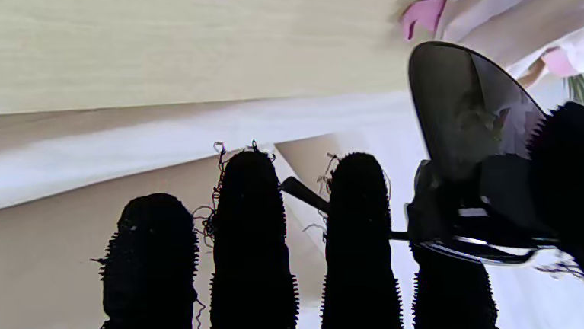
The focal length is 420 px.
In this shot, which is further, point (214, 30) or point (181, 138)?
point (181, 138)

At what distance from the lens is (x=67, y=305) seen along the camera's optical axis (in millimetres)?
432

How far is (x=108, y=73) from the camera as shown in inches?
16.02

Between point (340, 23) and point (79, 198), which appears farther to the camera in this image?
point (79, 198)

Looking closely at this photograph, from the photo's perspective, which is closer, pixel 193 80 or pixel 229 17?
pixel 229 17

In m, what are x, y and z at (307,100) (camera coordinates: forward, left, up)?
(0.573, -0.025, 0.086)

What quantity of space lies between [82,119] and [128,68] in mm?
108

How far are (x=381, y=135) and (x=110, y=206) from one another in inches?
14.72

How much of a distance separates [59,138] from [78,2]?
0.208 meters

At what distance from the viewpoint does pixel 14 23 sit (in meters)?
0.308

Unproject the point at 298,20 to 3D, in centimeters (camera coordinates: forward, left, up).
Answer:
(37.2, -0.8, 12.6)

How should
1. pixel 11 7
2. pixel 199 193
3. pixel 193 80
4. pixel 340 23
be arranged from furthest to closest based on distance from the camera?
pixel 199 193
pixel 193 80
pixel 340 23
pixel 11 7

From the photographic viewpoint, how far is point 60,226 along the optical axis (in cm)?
46.0

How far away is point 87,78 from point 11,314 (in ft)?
0.742

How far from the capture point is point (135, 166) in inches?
19.32

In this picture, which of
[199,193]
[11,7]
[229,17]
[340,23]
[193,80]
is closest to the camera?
[11,7]

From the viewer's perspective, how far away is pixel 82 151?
471mm

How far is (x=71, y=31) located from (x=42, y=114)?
166 mm

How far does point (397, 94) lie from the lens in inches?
25.55

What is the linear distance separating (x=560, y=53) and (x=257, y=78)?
40.9 centimetres

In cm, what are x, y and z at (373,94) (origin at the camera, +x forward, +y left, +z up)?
(62.1, -12.5, 10.6)

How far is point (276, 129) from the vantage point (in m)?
0.563

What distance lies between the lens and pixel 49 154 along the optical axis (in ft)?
1.509
